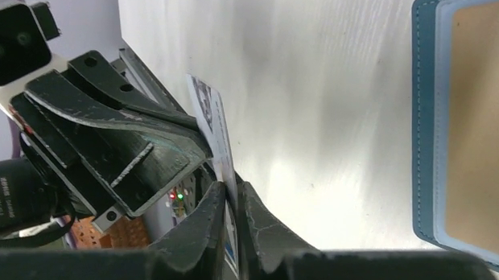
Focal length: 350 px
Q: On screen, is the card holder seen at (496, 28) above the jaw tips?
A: yes
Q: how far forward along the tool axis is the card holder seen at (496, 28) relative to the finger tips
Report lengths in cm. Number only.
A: 1.7
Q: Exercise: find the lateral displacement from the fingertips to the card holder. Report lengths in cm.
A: 8.5 to the right
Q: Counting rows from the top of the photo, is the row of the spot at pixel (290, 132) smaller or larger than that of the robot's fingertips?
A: smaller
